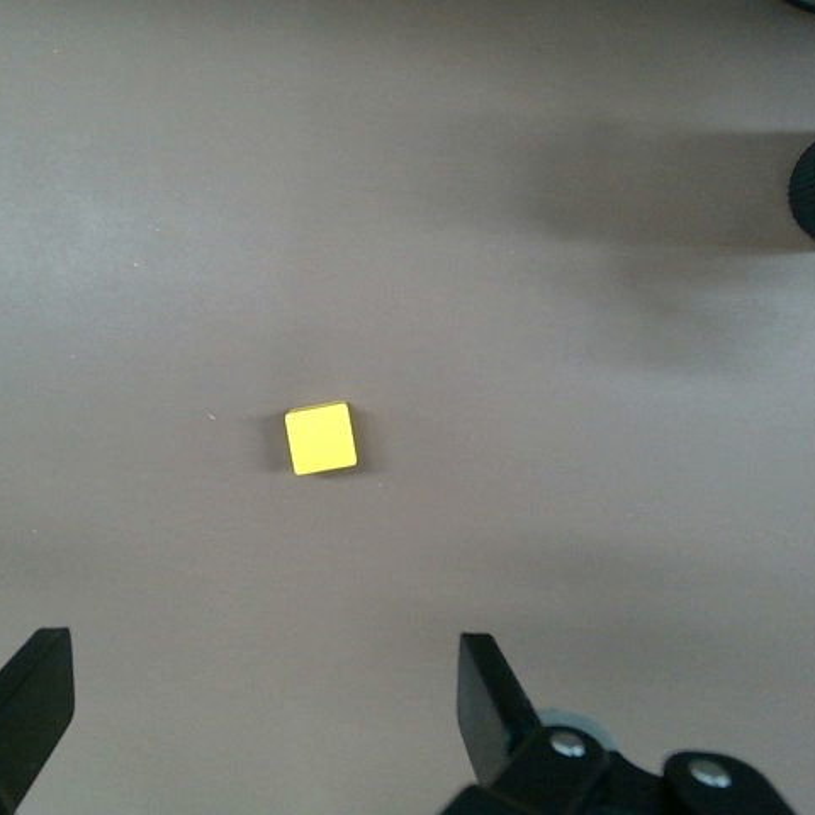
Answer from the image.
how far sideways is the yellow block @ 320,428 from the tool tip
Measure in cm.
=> right by 1.8 centimetres
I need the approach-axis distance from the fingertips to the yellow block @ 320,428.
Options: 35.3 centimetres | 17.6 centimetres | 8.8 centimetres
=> 35.3 centimetres
